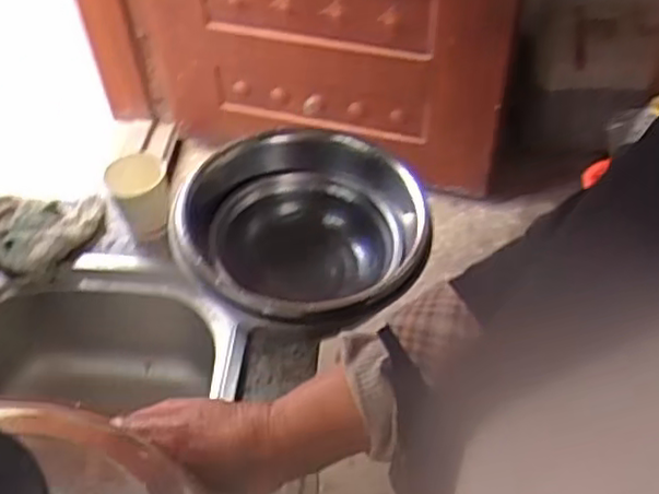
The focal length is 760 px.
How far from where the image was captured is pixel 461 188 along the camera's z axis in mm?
2077

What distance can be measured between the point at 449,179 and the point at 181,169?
82.3cm

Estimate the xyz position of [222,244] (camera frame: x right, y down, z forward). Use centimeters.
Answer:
(-11.6, -0.3, 81.3)

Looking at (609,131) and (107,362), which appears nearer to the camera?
(107,362)

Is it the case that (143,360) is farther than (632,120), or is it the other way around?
(632,120)

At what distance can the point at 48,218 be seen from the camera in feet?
3.065

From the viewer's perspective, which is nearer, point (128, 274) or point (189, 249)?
point (189, 249)

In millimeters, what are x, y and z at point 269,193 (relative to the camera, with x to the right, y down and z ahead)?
(-71, -63, 893)

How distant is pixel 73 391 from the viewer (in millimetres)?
945

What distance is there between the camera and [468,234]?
81.46 inches

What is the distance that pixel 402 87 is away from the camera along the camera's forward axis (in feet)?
6.132

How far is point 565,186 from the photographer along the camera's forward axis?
207.3cm

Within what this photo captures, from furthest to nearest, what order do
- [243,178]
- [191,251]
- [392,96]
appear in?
[392,96]
[243,178]
[191,251]

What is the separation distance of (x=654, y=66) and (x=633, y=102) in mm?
101

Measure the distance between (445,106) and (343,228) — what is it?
113.9 centimetres

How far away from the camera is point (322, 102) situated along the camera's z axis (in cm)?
198.8

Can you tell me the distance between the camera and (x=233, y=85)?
209.9cm

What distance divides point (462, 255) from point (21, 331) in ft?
4.489

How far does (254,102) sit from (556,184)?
2.813 feet

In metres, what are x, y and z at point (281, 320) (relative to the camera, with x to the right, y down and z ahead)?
(-0.045, 0.070, 0.712)

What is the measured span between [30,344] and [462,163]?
1406 mm

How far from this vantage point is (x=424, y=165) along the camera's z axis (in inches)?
80.90

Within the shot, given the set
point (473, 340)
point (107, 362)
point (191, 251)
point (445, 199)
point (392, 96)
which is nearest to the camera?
point (473, 340)
